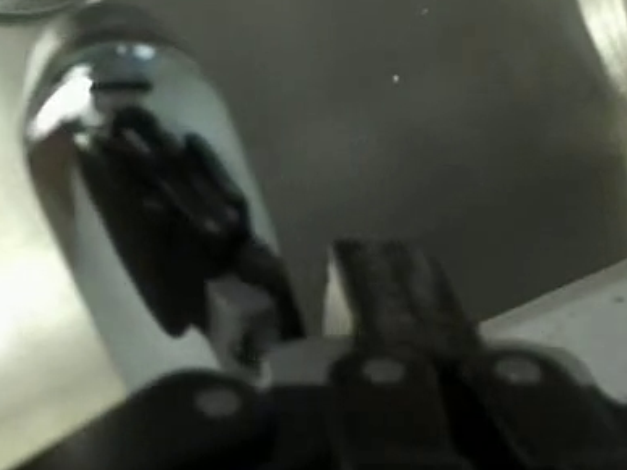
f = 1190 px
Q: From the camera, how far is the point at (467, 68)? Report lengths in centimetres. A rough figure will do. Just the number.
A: 46
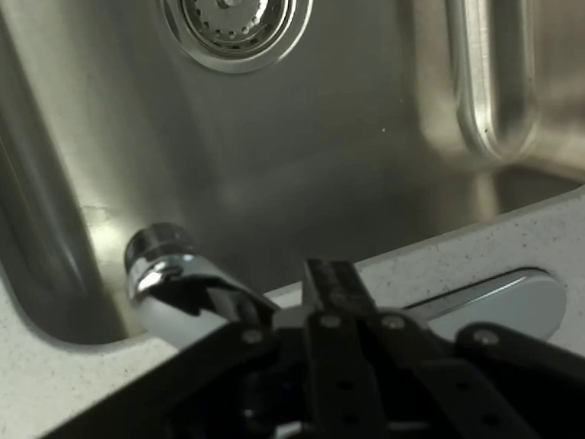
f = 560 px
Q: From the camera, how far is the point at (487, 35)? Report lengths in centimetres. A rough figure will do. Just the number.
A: 46
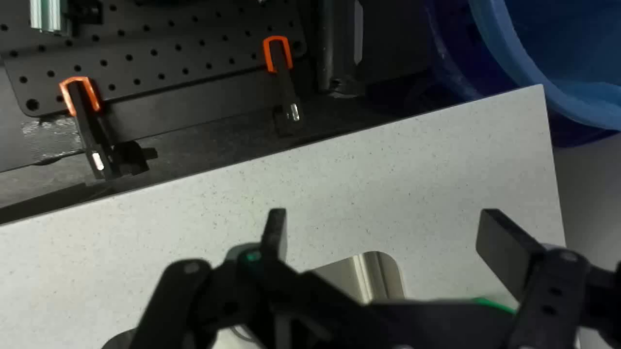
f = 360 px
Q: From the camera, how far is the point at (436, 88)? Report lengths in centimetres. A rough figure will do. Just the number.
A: 71
